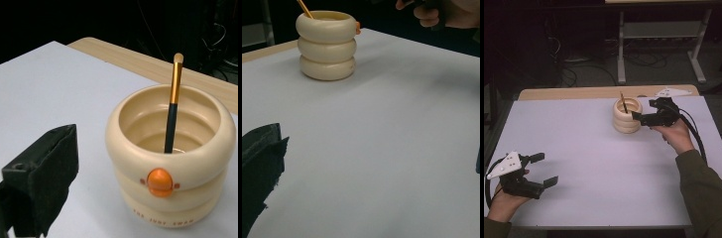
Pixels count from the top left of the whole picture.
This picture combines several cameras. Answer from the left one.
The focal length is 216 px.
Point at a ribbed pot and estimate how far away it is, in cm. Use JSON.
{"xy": [170, 164], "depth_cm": 13.8}
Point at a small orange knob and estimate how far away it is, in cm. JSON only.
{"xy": [160, 178], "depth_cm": 13.7}
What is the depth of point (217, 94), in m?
0.373
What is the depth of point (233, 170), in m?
0.236
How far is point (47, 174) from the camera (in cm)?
6.7
